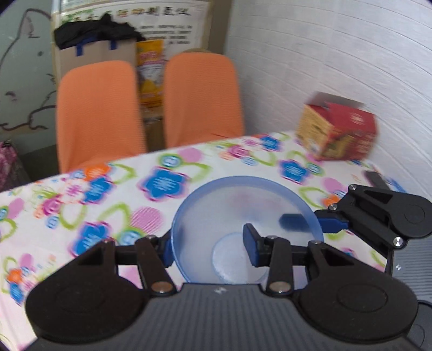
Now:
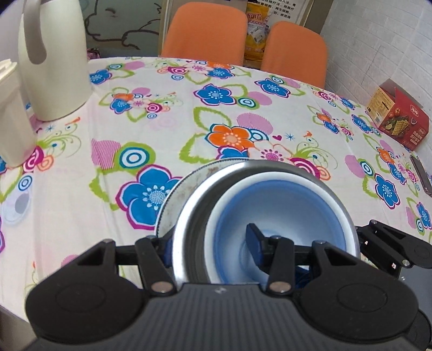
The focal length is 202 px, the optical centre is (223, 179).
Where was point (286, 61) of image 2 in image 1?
[191, 101]
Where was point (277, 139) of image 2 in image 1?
hidden
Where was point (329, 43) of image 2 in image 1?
[237, 57]
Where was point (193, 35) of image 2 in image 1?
[82, 111]
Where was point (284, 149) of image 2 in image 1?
hidden
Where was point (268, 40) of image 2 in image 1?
[164, 85]
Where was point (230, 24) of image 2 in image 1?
[117, 82]
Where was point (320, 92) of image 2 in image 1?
[232, 148]
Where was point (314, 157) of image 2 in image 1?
hidden
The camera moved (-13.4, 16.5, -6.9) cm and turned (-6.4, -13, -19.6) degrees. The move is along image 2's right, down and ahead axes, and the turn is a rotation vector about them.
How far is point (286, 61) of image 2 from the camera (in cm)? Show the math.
In image 1: (191, 101)
Lens distortion: too large to triangulate
Depth by eye: about 82.6 cm
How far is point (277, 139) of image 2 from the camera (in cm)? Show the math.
In image 1: hidden, so can't triangulate
Depth by eye: about 31.0 cm
